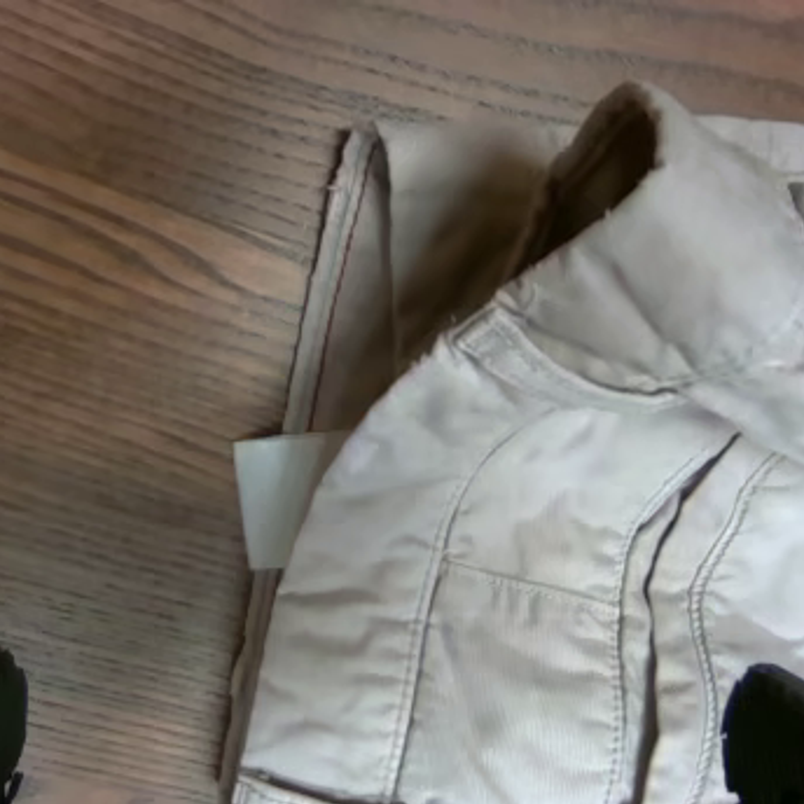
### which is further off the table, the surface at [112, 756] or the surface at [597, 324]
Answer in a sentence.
It's the surface at [597, 324].

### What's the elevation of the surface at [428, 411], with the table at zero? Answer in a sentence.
Its height is 0.020 metres.

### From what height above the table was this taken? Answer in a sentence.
It's 0.204 metres up.

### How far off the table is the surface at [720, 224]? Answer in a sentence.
It's 0.050 metres up.

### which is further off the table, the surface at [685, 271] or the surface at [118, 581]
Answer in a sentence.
The surface at [685, 271] is higher.

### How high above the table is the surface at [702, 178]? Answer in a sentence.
Its height is 0.049 metres.

